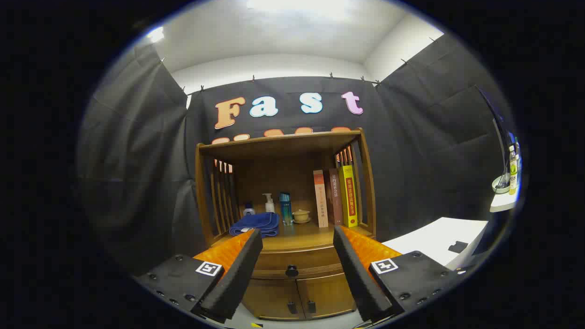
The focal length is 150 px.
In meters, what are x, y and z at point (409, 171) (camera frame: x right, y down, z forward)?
(1.130, 0.064, 1.162)

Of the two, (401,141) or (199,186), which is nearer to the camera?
(199,186)

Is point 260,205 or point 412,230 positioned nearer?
point 260,205

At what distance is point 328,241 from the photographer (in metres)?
0.45

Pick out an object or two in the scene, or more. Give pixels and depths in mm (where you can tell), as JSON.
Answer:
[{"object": "pump bottle", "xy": [269, 203], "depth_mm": 780}, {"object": "folded blue cloth", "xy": [255, 224], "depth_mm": 574}, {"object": "white table", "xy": [434, 240]}, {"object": "countertop", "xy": [304, 236], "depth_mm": 528}, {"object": "small lidded cup", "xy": [301, 215], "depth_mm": 714}, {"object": "dark round knob", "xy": [291, 271], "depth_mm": 359}]

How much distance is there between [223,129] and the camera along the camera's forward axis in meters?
1.25

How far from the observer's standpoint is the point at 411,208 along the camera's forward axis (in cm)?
107.6

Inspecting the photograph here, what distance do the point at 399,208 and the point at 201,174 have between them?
5.037ft

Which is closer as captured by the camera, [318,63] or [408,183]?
[408,183]

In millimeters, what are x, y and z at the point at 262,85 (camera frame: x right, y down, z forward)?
(-331, -999, 1459)

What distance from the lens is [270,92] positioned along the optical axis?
142.3 centimetres

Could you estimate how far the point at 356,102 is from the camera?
56.63 inches

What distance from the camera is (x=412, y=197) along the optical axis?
1.09m

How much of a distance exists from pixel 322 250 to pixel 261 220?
0.30 metres

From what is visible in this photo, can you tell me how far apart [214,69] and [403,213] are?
10.467 ft

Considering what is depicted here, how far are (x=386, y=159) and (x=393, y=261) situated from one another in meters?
1.46

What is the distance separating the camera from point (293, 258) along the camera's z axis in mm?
396

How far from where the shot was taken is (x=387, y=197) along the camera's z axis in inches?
45.58
